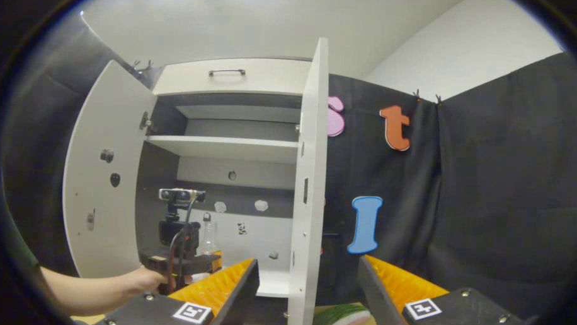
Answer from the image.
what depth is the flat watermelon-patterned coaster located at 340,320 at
~0.503 metres
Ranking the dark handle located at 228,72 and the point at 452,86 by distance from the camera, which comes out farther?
the point at 452,86
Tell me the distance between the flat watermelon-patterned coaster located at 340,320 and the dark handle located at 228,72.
~1.035 metres
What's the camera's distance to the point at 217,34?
~1.674 metres
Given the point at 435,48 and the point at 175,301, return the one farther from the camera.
the point at 435,48
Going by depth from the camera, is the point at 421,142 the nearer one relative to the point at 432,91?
yep
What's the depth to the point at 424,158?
~0.908 metres
